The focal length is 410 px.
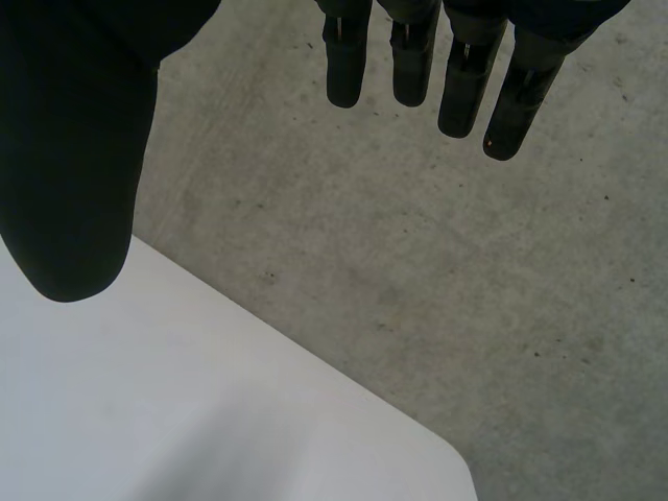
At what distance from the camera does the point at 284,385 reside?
567mm

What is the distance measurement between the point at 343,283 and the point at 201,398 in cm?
30.5

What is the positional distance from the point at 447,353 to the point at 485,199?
10.11 inches

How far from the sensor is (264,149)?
673 millimetres

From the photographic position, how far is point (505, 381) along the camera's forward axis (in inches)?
26.46

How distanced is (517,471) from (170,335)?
1.999ft

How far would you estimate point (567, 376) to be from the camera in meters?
0.656

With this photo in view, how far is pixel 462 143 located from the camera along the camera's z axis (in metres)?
0.626

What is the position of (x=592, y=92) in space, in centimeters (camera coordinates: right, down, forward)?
(37.9, -22.4, 58.8)

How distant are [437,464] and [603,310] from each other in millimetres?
349

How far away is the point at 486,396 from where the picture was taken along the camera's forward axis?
0.680 meters

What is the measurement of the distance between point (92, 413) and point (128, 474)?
0.218 feet

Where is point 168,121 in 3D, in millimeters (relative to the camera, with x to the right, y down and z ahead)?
(-272, -211, 689)

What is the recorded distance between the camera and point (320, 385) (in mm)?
626

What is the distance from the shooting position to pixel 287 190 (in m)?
0.677

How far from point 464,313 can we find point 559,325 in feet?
0.483

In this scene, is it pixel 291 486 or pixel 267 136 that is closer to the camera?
pixel 291 486

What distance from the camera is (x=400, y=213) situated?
65.6 cm

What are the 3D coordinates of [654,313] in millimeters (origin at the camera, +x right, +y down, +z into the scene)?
(496, 102, 623)

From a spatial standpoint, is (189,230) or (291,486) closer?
(291,486)
